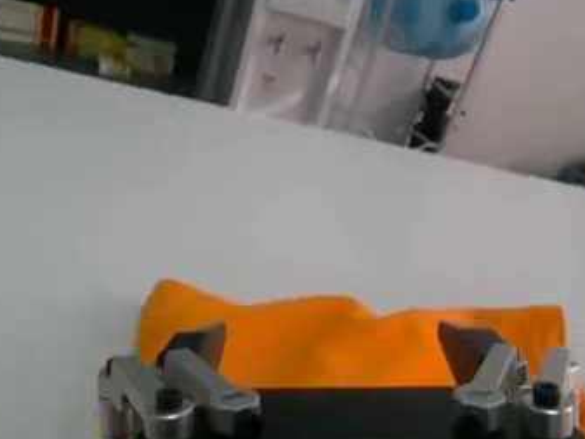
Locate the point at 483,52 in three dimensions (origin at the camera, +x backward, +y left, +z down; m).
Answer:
(-1.698, -0.583, -0.507)

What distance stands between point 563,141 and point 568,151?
0.06 m

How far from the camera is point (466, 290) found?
0.45m

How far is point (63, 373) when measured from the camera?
27.3 centimetres

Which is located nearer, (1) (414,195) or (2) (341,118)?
(1) (414,195)

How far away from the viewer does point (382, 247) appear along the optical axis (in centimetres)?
47.2

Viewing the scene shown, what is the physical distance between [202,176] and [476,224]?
0.28 meters

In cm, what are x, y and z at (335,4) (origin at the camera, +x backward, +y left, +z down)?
(-150.3, -11.7, -57.6)

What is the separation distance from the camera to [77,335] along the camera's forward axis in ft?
0.97

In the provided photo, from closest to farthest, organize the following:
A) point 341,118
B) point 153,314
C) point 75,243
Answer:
point 153,314 < point 75,243 < point 341,118

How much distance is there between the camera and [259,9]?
1.47 meters

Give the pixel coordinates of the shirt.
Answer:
[360,344]

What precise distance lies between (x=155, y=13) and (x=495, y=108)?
1332mm

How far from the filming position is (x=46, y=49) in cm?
165.7

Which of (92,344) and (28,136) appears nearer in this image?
(92,344)

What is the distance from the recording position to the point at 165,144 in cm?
52.3

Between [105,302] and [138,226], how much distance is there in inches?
3.35

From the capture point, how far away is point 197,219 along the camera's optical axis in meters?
0.43
